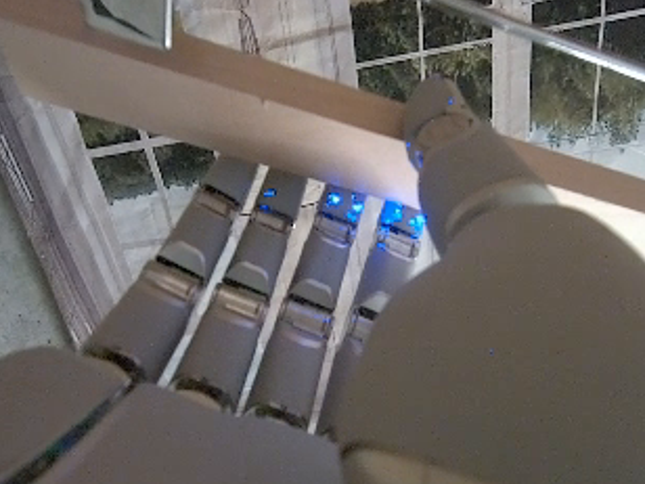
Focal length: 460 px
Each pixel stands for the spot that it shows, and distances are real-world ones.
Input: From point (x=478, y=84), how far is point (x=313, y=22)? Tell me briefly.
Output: Looks like 200 millimetres.
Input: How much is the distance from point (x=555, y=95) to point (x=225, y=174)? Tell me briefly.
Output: Looks like 534 millimetres.
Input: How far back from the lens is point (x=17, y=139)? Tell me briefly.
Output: Its depth is about 619 millimetres.
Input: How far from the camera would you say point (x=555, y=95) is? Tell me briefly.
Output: The camera is 561 millimetres from point (x=555, y=95).
